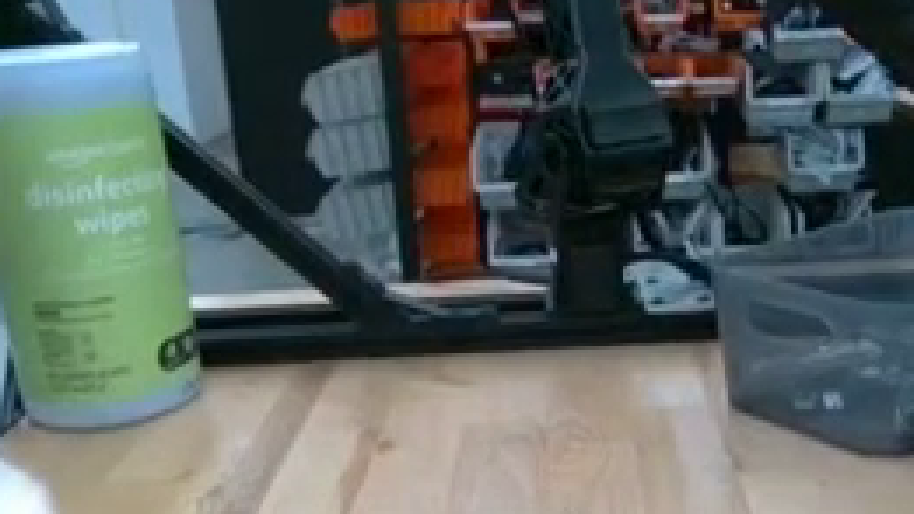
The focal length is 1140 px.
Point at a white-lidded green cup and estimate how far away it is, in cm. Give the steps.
Location: (57, 99)
Edges: (41, 46), (122, 422)
Apparent size = √((122 - 41)² + (422 - 46)²) = 385 px
True size ≈ 20.9 cm
Distance from the camera = focal length × true size / apparent size = 1140 × 20.9 / 385 = 61.9 cm
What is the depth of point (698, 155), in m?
2.502
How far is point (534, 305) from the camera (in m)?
0.793
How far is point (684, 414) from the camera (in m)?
0.638
